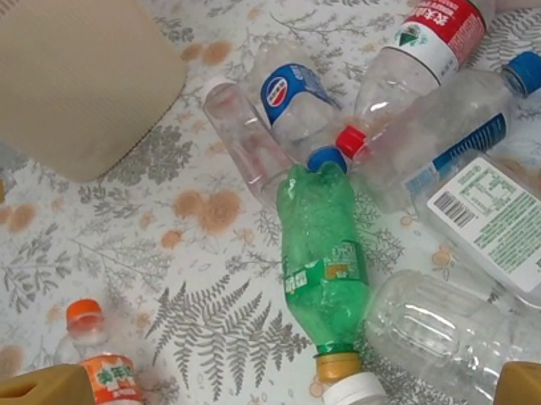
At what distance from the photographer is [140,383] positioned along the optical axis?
45.2 cm

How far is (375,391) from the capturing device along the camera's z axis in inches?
13.16

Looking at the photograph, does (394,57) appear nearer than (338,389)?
No

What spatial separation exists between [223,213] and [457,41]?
0.837ft

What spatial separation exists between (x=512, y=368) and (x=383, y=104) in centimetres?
35.7

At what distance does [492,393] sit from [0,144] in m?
0.730

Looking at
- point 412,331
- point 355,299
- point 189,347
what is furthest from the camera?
point 189,347

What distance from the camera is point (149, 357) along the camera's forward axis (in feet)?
1.512

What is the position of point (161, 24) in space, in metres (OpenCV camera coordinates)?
(-0.146, -0.239, 0.707)

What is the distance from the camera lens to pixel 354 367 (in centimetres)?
35.2

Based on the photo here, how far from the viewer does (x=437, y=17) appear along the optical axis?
412 mm

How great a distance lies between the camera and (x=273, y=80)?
1.553 feet

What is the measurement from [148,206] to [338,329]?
0.895 feet

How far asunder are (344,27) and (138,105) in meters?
0.237

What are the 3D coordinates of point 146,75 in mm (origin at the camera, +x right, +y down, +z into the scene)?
(-132, -137, 567)

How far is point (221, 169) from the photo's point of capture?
53.0cm

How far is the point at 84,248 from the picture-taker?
56.3cm

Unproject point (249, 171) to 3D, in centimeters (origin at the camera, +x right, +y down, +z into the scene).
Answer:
(-1.7, -2.5, 43.6)

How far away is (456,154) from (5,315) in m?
0.486

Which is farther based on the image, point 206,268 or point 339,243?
point 206,268

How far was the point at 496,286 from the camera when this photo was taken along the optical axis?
346mm

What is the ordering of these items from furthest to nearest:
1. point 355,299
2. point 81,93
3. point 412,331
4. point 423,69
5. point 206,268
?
point 81,93 → point 206,268 → point 423,69 → point 355,299 → point 412,331

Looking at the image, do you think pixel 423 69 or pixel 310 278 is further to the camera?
pixel 423 69
